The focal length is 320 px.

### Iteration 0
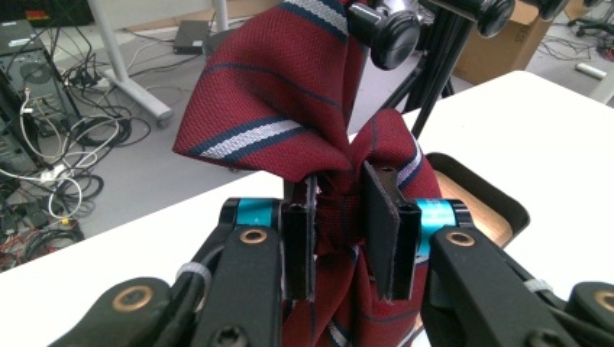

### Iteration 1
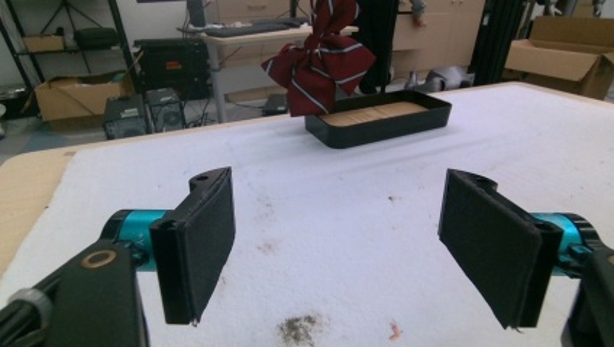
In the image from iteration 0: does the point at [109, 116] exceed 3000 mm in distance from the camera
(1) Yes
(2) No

2

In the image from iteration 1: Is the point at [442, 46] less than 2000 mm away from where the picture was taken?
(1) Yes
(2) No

2

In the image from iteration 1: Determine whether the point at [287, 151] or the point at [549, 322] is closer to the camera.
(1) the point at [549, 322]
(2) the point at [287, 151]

1

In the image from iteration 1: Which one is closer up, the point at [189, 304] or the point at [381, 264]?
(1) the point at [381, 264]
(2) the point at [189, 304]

2

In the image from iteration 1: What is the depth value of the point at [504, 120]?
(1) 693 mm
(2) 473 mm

2

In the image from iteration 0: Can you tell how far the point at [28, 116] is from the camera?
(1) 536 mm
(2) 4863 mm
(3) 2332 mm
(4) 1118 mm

4

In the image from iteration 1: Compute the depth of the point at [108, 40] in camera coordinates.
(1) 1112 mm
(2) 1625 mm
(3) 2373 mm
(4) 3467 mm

3

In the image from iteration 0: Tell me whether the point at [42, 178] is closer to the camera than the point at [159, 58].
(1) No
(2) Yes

2

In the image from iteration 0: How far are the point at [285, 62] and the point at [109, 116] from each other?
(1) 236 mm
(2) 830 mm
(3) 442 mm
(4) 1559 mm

4

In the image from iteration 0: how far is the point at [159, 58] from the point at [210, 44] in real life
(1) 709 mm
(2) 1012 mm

2

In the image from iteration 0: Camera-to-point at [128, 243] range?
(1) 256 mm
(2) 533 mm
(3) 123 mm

1

